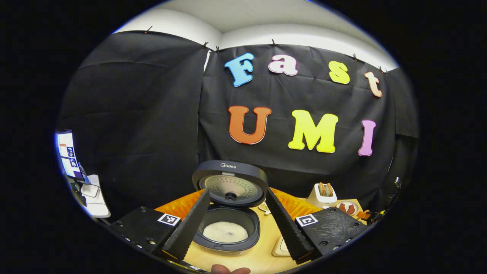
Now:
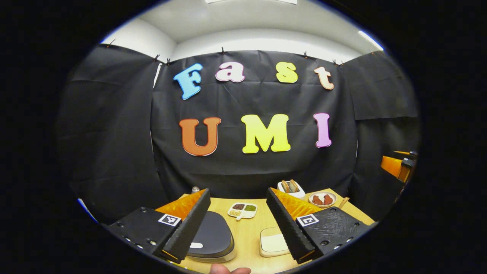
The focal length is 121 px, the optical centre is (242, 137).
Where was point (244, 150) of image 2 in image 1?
[290, 145]
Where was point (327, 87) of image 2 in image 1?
[376, 94]
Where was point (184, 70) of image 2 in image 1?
[235, 58]
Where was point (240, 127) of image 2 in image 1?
[290, 121]
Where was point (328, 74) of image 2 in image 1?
[377, 80]
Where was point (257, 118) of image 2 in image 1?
[308, 114]
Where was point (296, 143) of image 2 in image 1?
[341, 147]
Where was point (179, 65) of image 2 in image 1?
[230, 53]
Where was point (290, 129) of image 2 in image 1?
[337, 131]
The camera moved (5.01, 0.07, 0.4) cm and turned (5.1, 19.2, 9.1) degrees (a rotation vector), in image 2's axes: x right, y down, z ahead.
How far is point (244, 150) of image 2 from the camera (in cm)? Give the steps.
Same point in image 1: (290, 145)
Lens distortion: small
Corrected for the turn = (290, 145) rotated by (-5.1, -19.2, -9.1) degrees = (249, 151)
Disparity in x = 249 - 244 = 5 px, too small to triangulate
Estimated depth ≈ 80.4 cm
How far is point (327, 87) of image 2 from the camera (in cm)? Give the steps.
Same point in image 1: (376, 94)
Lens distortion: too large to triangulate
Estimated depth ≈ 76.5 cm
